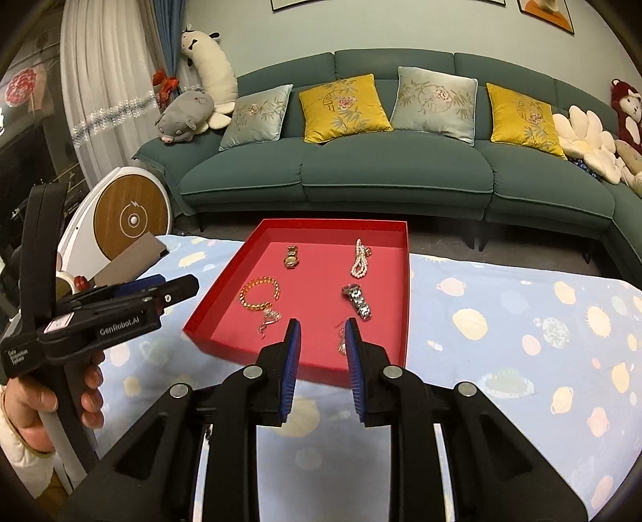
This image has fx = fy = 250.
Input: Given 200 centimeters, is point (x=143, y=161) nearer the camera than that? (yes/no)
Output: yes
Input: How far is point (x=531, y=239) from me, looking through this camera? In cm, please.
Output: 85.9
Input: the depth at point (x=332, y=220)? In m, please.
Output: 0.380
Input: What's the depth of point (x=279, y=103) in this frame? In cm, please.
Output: 113.8
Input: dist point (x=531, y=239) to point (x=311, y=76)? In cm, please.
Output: 149.5
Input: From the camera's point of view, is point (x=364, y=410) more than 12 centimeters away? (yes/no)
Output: no
